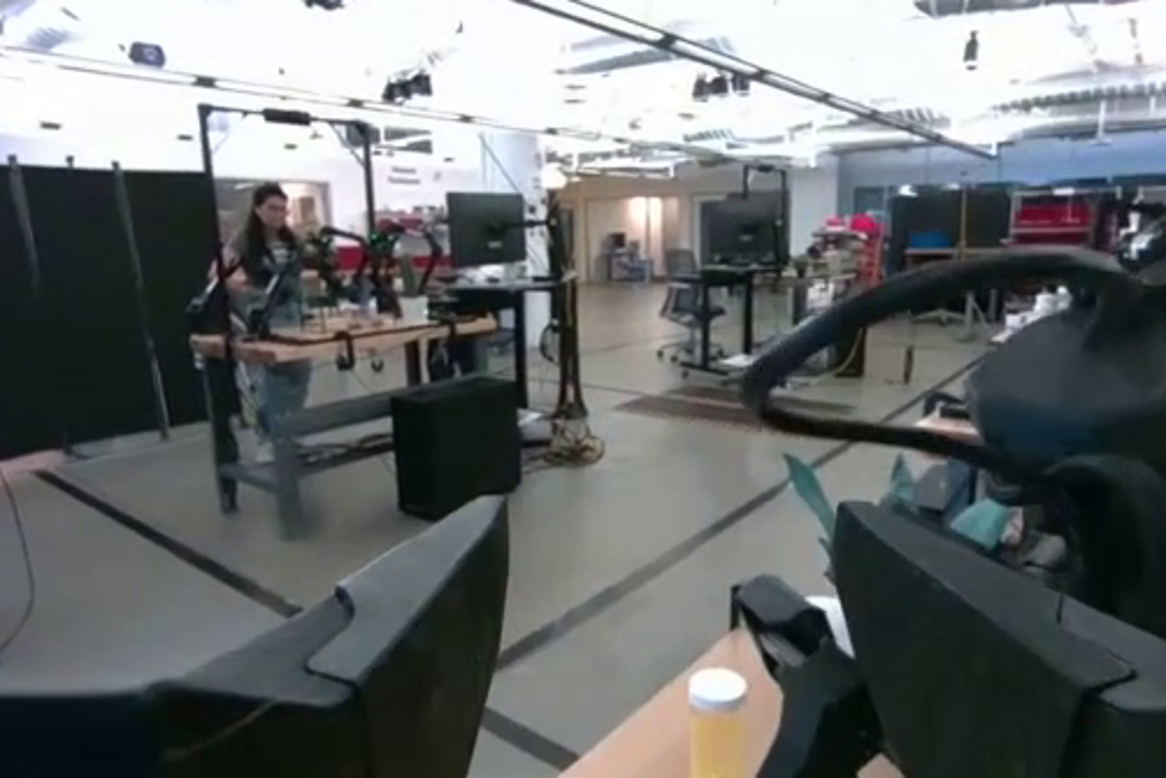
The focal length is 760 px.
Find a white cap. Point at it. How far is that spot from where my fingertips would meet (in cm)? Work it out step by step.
Where the fingertips would meet: pixel (687, 537), depth ≈ 11.0 cm
White cap: pixel (718, 688), depth ≈ 34.7 cm
Forward = object depth - fingertip depth = 34.7 - 11.0 = 23.7 cm
Right of the fingertips ≈ 3.7 cm
Down from the fingertips ≈ 11.2 cm
Straight-line distance = √(forward² + right² + down²) = √(23.7² + 3.7² + 11.2²) = 26.5 cm
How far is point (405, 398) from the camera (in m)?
3.387
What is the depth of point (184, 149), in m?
4.551
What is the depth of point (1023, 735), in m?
0.066
